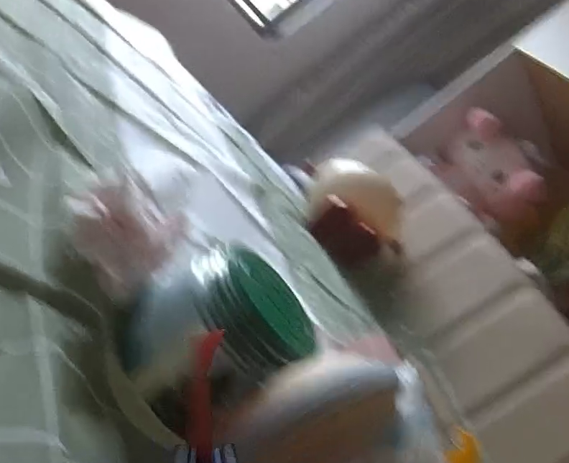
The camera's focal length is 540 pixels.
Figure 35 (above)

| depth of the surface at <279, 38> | 221 centimeters. |
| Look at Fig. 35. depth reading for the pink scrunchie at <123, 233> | 25 centimeters. |
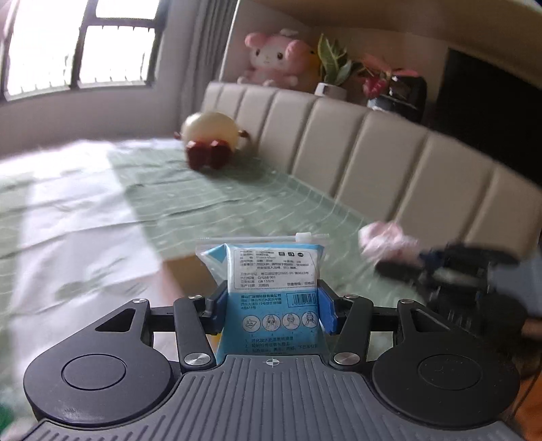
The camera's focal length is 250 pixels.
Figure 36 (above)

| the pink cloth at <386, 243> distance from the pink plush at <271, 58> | 125 centimeters. |
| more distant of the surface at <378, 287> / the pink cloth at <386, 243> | The surface at <378, 287>. |
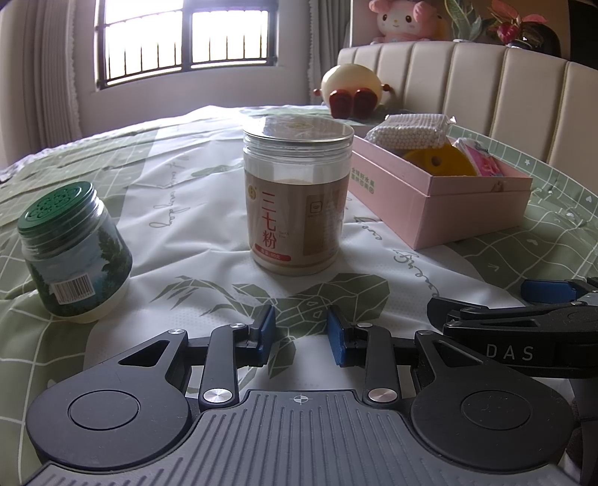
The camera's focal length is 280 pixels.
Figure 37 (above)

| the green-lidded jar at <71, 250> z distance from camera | 12 centimeters. |
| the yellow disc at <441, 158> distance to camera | 26 centimeters. |
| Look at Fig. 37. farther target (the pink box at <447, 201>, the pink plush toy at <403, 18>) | The pink plush toy. |
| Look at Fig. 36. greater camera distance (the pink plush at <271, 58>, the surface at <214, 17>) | The surface at <214, 17>. |
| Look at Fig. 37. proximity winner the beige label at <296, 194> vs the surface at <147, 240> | The beige label at <296, 194>. |
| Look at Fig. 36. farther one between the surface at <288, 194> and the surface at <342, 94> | The surface at <342, 94>. |
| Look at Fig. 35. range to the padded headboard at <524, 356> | 97 centimeters. |
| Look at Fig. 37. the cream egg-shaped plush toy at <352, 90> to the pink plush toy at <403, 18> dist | 67 centimeters. |
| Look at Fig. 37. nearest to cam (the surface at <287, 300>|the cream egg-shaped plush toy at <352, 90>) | The surface at <287, 300>. |
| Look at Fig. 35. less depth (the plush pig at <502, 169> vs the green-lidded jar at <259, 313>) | The green-lidded jar. |
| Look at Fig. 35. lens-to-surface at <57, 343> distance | 20 centimeters. |
